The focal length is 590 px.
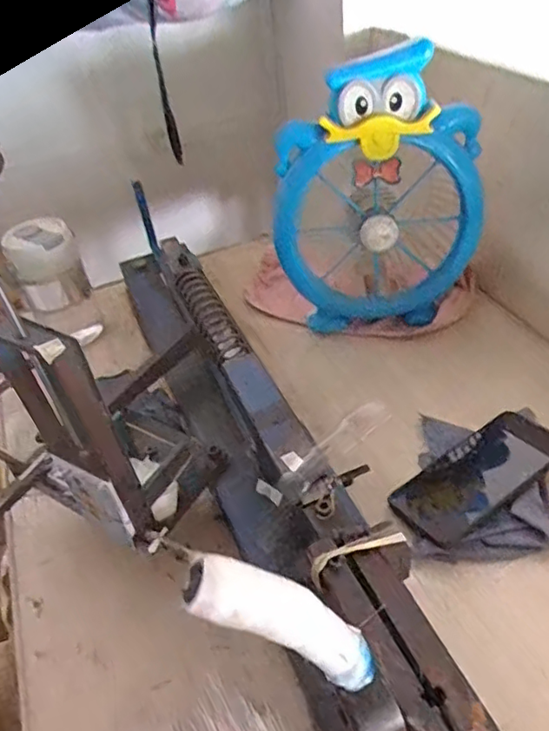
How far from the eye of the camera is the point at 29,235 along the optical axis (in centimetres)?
71.0

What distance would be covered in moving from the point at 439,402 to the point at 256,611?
1.417ft

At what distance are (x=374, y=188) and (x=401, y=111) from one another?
0.295ft

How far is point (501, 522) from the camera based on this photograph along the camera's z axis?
1.632 feet

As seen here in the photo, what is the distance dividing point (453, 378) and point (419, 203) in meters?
0.235

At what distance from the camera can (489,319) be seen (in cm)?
70.4

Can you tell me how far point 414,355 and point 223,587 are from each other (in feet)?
1.624

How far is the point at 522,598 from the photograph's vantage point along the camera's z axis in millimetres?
463

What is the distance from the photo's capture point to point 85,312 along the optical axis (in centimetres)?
84.0

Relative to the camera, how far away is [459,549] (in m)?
0.495

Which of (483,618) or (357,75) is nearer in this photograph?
(483,618)

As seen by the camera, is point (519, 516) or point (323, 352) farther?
point (323, 352)

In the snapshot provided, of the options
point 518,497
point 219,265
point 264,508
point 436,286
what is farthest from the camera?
point 219,265

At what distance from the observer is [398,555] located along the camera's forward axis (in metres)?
0.334

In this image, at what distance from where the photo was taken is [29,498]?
2.075 ft

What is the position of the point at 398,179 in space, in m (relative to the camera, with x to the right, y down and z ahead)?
(0.131, -0.197, 0.622)

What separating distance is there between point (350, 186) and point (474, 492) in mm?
348

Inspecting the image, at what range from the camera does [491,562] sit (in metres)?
0.487

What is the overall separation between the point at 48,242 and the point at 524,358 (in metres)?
0.571

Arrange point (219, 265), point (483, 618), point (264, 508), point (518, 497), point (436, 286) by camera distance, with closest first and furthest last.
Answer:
point (483, 618) → point (518, 497) → point (264, 508) → point (436, 286) → point (219, 265)

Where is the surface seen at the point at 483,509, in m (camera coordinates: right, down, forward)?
(0.180, 0.124, 0.506)

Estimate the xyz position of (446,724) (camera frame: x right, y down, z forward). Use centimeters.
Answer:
(7.8, 16.4, 26.7)

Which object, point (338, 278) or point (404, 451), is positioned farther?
point (338, 278)
